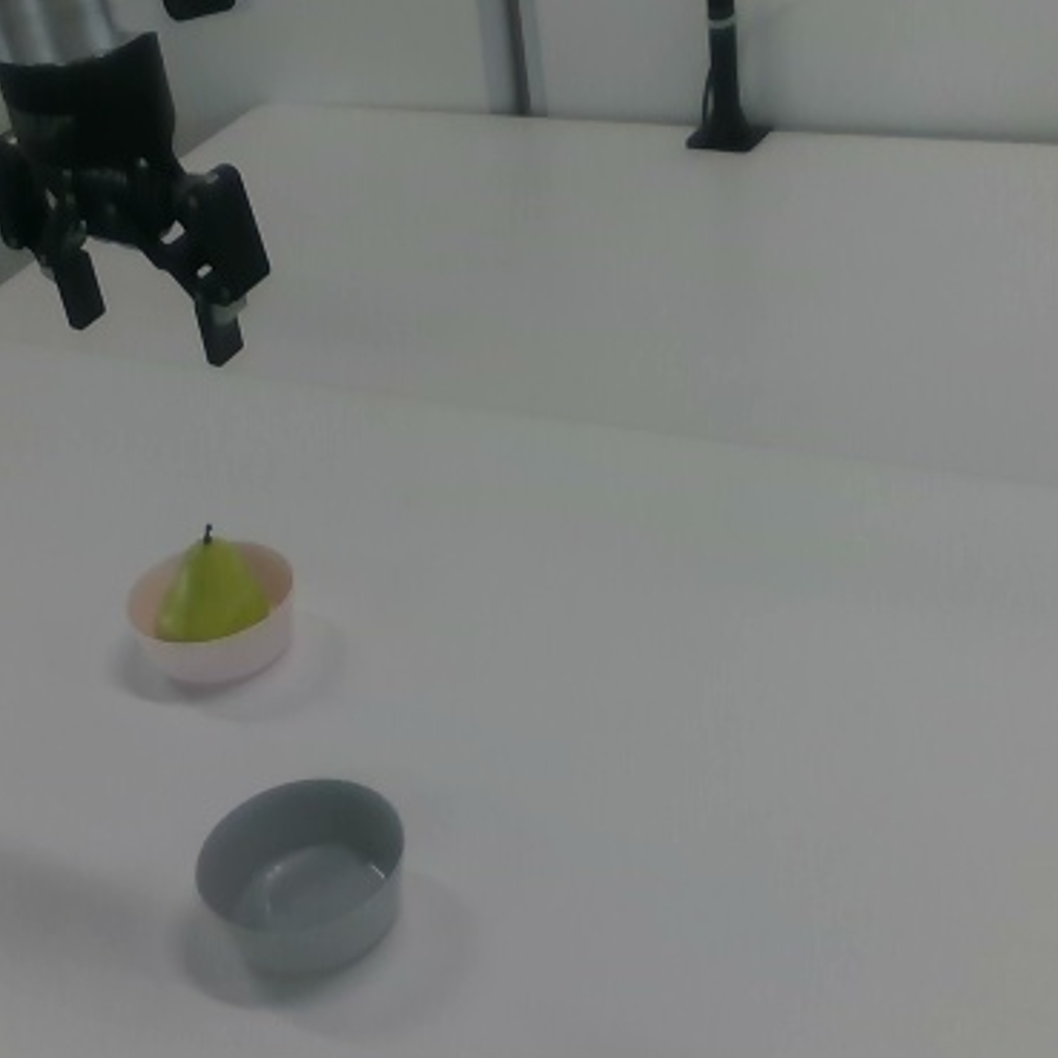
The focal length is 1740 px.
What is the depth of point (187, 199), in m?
0.803
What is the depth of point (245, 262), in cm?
83.6
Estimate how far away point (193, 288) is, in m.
0.839
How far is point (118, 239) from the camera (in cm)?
84.8
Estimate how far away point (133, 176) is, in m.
0.815
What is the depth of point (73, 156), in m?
0.793
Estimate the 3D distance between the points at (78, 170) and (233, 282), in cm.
8.6
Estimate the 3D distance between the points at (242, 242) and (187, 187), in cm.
3.8
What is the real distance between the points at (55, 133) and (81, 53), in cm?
4.4
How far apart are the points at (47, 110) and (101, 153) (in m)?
0.030
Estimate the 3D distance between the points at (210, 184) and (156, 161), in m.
0.030
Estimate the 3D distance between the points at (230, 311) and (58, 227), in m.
0.094
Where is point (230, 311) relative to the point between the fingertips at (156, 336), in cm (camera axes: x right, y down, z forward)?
4.4, -0.9, -4.1
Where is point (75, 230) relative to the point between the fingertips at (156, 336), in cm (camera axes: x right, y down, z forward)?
-3.6, -5.1, -2.5
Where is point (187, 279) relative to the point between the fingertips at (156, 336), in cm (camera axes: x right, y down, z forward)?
2.6, -2.2, -6.0
